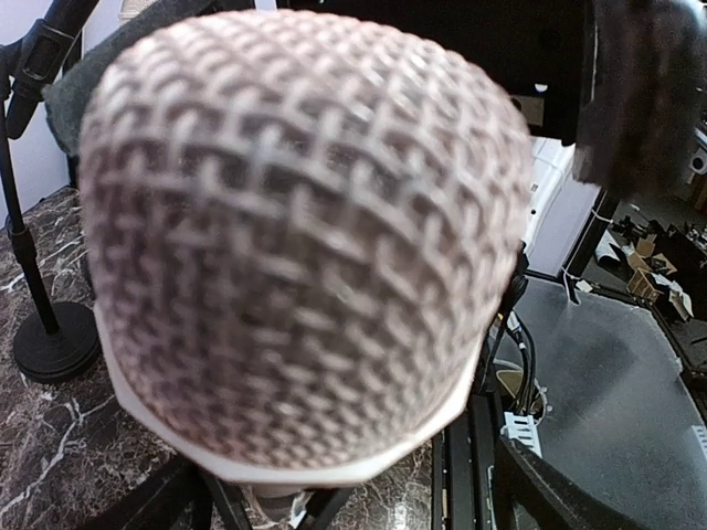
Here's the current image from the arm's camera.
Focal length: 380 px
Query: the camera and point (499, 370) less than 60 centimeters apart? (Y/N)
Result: Y
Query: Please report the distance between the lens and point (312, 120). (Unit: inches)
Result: 1.5 inches
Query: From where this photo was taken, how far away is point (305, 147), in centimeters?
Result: 3.7 centimeters
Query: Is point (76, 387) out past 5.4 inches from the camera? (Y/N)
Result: Y
